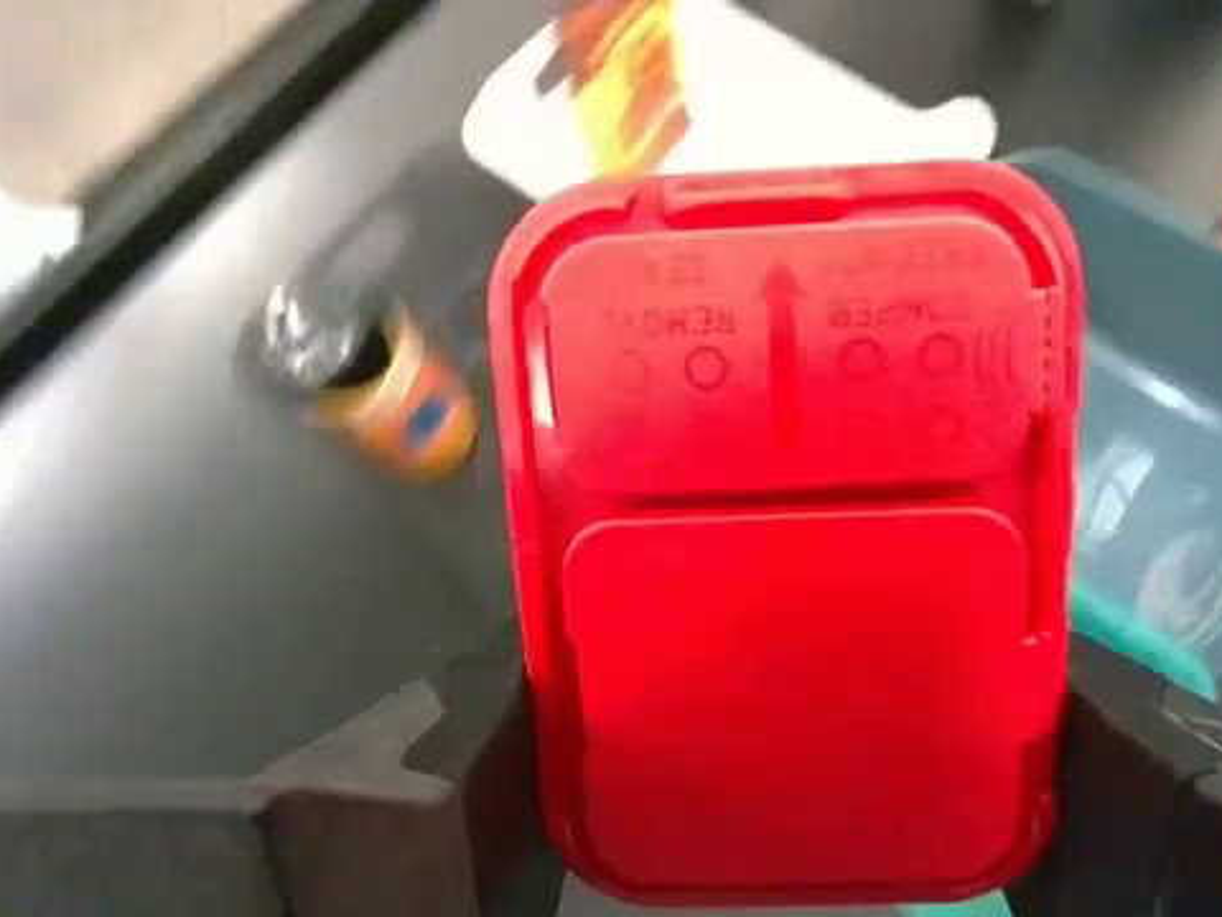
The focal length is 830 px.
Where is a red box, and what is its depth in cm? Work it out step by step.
Position in the image: (787, 510)
Edges: (512, 542), (1072, 530)
Apparent size = √((1072 - 512)² + (542 - 530)²) = 560 px
True size ≈ 4.7 cm
Distance from the camera = focal length · true size / apparent size = 830 · 4.7 / 560 = 7.0 cm
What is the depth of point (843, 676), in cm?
6.8
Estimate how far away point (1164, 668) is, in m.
0.283
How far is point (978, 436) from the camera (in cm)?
6.5
